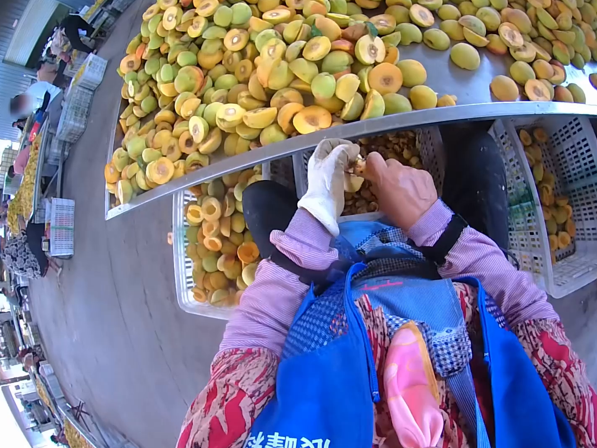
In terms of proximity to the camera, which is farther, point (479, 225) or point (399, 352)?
point (479, 225)

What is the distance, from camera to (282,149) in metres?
0.44

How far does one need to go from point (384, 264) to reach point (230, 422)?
300mm

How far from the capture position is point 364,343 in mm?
171

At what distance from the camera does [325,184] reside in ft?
1.03

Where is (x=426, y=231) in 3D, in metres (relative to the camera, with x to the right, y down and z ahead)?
(0.154, 0.009, 0.284)

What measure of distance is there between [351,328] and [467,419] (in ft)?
0.40

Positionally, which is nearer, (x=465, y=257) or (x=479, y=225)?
(x=465, y=257)

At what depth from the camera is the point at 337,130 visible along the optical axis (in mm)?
404

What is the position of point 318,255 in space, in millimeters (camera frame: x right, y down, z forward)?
(25, 39, 322)

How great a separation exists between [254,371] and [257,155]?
36.5 centimetres

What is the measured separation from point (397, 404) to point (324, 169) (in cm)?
26.5

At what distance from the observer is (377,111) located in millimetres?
389

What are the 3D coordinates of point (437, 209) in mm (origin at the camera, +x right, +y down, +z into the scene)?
(174, -19, 289)

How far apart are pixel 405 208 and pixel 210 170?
382 mm

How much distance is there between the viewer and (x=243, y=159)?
469mm

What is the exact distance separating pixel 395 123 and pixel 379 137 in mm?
471

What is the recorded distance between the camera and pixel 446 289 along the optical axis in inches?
8.60

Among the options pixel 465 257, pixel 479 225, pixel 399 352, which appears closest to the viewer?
pixel 399 352

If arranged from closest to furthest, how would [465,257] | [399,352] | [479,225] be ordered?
[399,352] → [465,257] → [479,225]

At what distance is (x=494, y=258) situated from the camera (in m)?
0.25

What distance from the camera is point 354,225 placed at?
47.8 centimetres

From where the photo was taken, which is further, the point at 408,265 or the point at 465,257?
the point at 408,265
